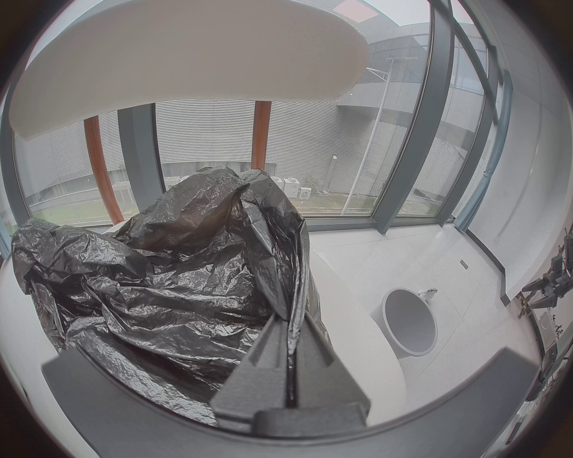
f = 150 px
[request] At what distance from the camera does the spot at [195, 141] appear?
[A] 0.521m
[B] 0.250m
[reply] A
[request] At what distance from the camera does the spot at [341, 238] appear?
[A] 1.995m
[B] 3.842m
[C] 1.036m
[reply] C
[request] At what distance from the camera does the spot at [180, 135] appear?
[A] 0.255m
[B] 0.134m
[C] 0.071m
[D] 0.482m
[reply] D
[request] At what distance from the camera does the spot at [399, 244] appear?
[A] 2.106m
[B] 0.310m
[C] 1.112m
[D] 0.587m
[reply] C
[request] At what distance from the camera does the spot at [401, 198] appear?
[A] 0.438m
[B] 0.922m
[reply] B
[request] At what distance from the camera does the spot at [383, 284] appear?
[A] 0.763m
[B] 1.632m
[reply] A
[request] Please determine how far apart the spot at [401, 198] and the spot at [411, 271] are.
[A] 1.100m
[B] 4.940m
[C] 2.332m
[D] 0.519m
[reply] D
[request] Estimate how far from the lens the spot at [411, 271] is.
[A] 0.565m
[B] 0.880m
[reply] B
